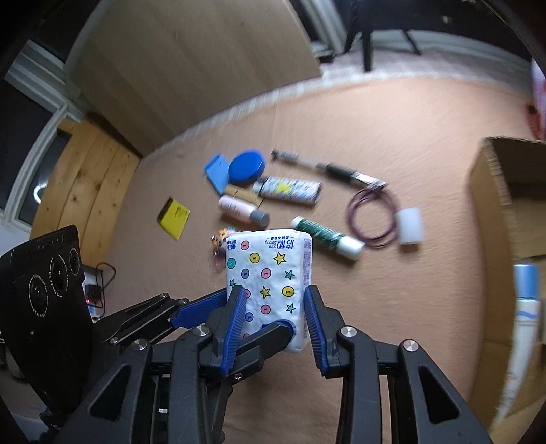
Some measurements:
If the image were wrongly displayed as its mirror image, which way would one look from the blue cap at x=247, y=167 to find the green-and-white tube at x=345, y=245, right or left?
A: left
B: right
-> A
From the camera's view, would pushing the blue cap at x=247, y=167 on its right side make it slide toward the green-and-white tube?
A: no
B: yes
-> A
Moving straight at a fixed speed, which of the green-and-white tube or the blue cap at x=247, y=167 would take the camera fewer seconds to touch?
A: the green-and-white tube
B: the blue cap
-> A
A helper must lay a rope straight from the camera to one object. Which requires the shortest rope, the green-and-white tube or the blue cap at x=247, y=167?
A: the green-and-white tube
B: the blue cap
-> A
